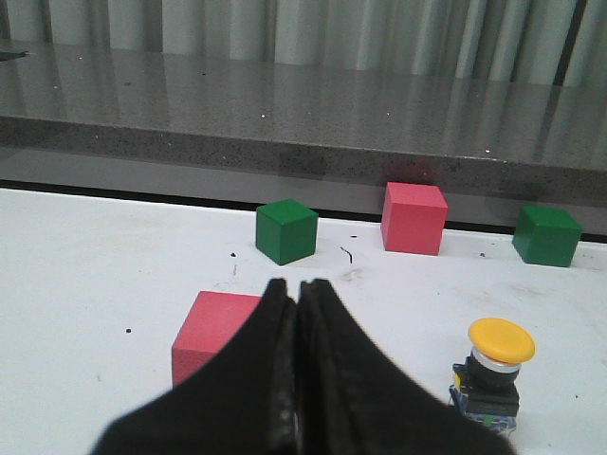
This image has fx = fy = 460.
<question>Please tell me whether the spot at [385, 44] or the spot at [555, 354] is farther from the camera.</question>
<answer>the spot at [385, 44]</answer>
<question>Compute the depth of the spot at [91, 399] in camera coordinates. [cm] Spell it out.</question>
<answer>thirty-two centimetres</answer>
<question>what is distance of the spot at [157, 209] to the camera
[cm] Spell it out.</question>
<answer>fifty-nine centimetres</answer>
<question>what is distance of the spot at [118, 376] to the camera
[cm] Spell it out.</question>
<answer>thirty-four centimetres</answer>
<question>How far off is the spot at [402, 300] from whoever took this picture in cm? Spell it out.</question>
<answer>forty-five centimetres</answer>
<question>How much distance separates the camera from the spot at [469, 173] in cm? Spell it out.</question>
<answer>fifty-six centimetres</answer>
